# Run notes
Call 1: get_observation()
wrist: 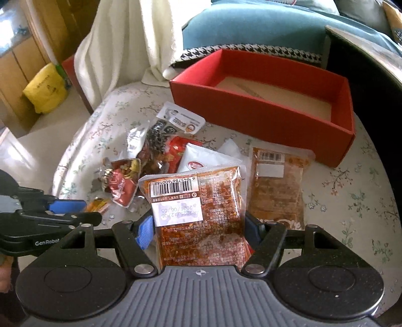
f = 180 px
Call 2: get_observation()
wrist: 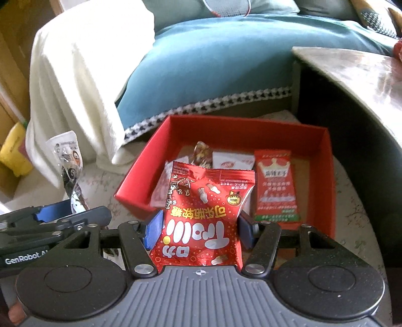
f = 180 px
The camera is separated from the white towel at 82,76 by 25.5 cm.
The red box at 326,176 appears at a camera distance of 20.6 cm.
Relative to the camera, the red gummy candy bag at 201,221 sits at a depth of 12.7 cm.
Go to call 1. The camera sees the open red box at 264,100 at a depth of 21.6 cm.
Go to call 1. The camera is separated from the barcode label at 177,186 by 12.5 cm.
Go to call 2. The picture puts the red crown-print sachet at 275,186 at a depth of 25.1 cm.
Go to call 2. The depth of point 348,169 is 23.9 cm.
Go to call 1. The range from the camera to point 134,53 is 38.8 cm.
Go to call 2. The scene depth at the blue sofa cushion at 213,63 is 29.6 cm.
